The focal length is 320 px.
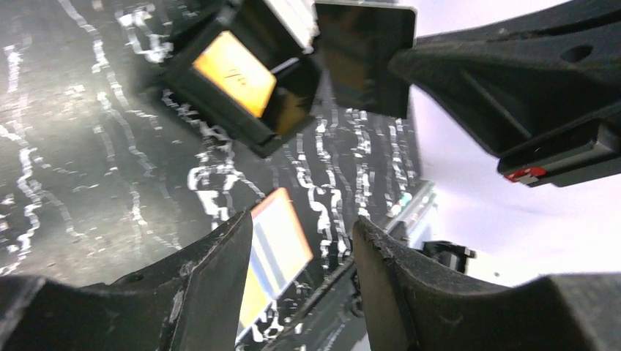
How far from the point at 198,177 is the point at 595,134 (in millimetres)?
268

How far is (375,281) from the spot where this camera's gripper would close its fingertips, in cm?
5.6

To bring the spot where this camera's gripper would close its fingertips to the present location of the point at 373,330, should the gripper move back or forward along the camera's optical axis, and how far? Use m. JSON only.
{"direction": "back", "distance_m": 0.046}

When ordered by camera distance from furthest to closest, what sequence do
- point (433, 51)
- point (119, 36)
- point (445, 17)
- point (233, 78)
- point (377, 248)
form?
point (445, 17) > point (233, 78) > point (119, 36) > point (433, 51) > point (377, 248)

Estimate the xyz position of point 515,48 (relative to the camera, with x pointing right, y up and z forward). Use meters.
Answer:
(0.090, 0.056, 0.133)

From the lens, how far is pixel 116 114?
9.20 inches

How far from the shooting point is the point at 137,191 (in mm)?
245

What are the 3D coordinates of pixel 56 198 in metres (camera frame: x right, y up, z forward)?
(-0.164, -0.013, 0.206)

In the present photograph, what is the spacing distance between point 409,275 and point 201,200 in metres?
0.25

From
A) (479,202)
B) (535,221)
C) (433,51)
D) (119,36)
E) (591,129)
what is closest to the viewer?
(591,129)

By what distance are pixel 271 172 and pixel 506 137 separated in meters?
0.24

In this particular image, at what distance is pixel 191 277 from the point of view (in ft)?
0.24

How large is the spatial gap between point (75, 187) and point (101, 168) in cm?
2.1

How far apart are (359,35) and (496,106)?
0.257 ft

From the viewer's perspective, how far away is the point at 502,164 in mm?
170

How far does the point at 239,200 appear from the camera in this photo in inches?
12.68

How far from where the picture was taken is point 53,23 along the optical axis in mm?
205

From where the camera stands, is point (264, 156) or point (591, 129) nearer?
point (591, 129)

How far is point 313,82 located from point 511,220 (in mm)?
596

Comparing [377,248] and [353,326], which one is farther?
[353,326]

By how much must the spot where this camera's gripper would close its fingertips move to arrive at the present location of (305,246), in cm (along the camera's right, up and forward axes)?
(0.2, -6.6, 24.5)

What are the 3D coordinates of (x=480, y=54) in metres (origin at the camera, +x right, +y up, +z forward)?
(0.079, 0.056, 0.141)

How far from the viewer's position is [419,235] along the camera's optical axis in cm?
69.9

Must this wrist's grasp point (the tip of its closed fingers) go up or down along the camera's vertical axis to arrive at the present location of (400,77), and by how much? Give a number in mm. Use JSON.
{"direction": "up", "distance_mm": 75}

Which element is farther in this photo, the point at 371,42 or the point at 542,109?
the point at 371,42

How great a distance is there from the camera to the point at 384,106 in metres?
0.21

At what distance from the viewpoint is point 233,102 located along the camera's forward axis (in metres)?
0.26
